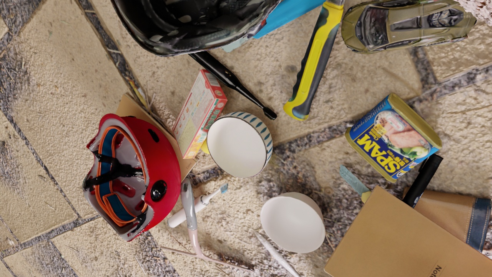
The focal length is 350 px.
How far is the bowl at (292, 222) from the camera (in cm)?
63.3
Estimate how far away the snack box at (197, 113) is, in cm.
64.3
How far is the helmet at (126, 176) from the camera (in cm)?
70.1
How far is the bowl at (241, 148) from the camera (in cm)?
61.6
